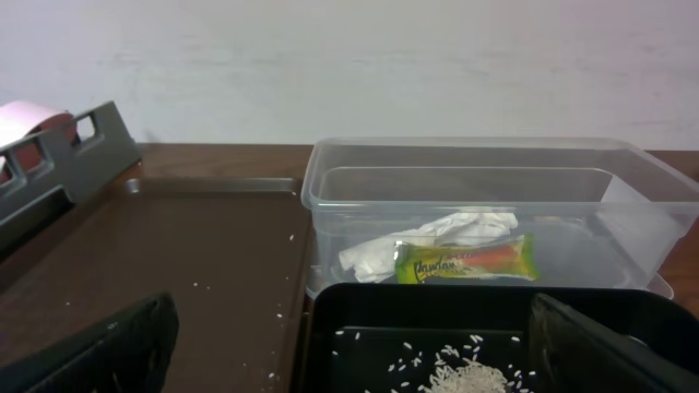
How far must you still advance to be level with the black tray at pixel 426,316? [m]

0.148

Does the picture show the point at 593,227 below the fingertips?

no

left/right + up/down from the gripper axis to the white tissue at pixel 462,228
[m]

right by 0.092, down by 0.071

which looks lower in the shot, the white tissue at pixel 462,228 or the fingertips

the fingertips

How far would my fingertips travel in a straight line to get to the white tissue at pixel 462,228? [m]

0.210

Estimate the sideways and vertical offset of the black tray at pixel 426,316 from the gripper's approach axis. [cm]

right by 6.4, down by 13.6

